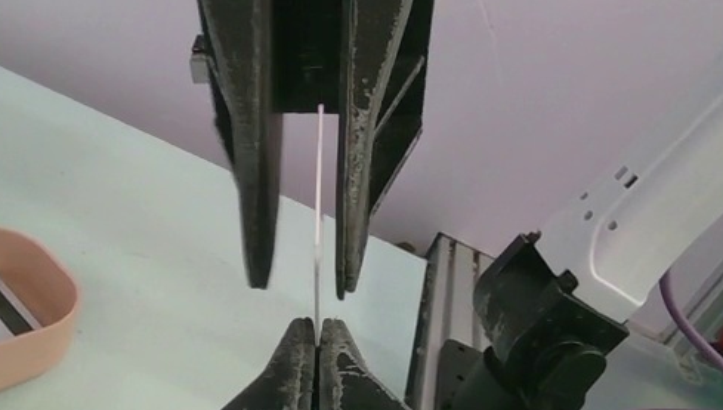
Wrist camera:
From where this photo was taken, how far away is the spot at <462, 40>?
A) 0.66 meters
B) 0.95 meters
A)
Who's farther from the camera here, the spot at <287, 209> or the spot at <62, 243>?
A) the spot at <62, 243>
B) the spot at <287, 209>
B)
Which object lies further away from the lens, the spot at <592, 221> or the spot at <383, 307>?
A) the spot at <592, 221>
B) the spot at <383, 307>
B)
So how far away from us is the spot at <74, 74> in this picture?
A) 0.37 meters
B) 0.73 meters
B)
